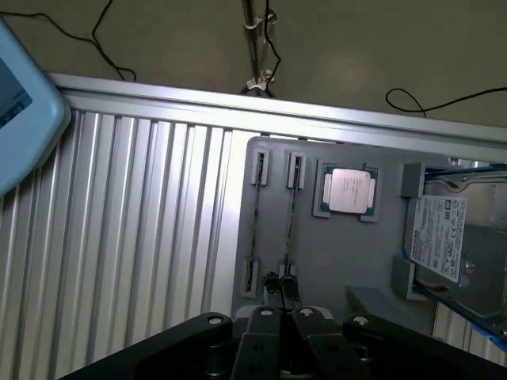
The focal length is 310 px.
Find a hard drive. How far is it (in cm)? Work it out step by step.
Pixel: (456, 223)
Edges: (455, 171), (455, 310)
Apparent size = 310 - 171 = 139 px
Actual size ≈ 10.4 cm
Distance = focal length × actual size / apparent size = 310 × 10.4 / 139 = 23.2 cm
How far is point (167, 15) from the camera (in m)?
1.184
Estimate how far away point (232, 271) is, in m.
0.327
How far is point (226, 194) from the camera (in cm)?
32.6
